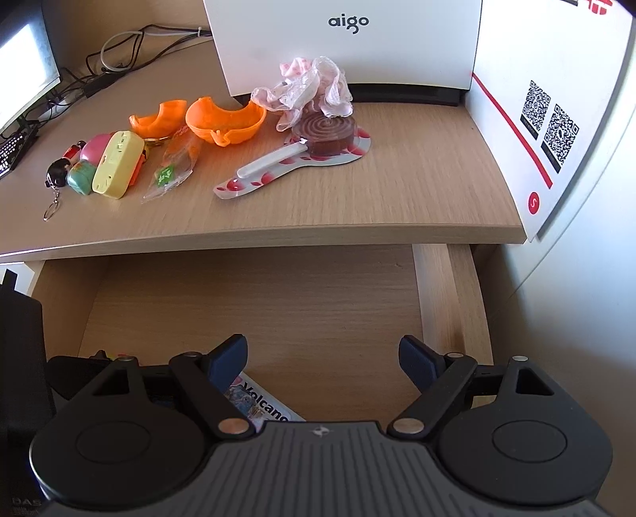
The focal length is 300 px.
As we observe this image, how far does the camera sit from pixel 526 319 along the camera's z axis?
156 mm

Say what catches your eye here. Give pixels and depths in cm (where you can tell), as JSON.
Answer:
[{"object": "brown spiral lollipop", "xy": [324, 132], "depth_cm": 18.2}, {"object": "white box", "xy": [345, 43], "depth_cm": 17.5}, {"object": "yellow toy", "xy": [118, 165], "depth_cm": 18.3}, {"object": "clear wrapper", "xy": [174, 166]}, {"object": "desktop", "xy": [397, 190], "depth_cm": 16.8}]

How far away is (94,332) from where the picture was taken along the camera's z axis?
28.1cm

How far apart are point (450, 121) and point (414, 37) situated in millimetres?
76

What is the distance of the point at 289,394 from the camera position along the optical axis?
23.6 cm

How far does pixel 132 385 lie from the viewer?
65 millimetres

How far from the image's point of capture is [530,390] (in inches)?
2.75

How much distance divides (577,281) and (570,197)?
0.042m

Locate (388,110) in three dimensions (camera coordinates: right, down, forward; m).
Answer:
(0.054, -0.137, 0.215)

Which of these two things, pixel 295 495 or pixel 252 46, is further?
pixel 252 46

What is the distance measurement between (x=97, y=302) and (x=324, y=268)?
296mm

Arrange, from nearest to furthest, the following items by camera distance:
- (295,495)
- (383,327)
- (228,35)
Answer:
(295,495) < (228,35) < (383,327)

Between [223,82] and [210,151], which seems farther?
[223,82]

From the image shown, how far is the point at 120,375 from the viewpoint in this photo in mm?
69

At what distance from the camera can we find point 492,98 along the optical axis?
0.160 metres

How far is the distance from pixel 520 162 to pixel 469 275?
0.080m

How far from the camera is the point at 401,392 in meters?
0.229

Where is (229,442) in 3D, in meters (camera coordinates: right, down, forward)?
(-0.020, 0.035, 0.053)
